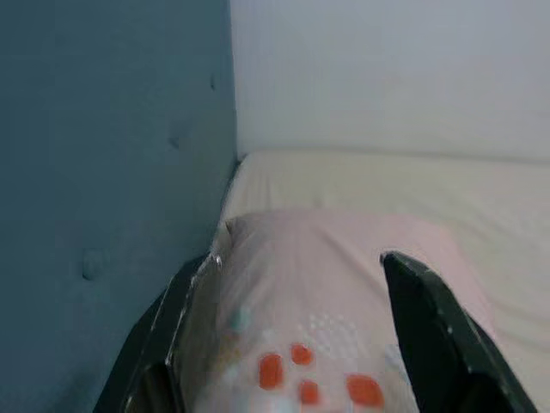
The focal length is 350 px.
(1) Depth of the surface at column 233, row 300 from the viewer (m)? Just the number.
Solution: 0.422
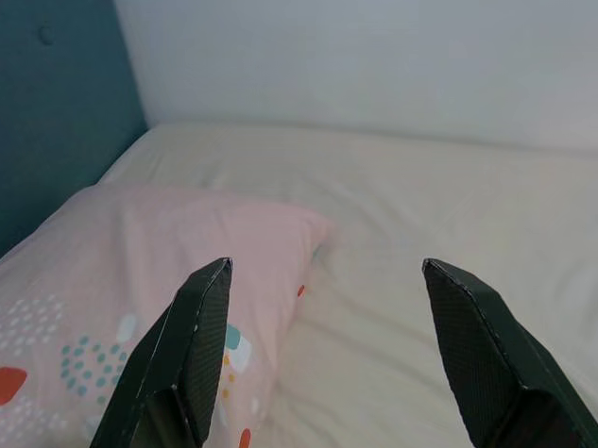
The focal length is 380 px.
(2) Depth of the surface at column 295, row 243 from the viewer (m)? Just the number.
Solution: 0.509
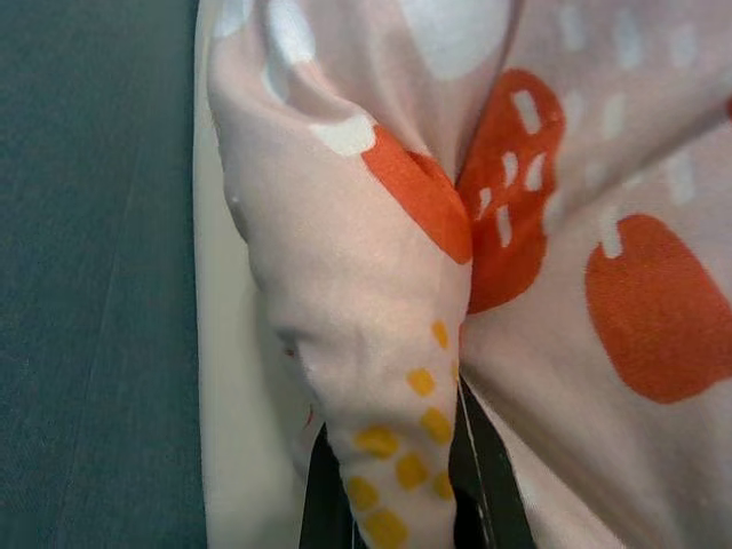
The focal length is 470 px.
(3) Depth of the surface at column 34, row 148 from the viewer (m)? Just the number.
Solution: 0.236
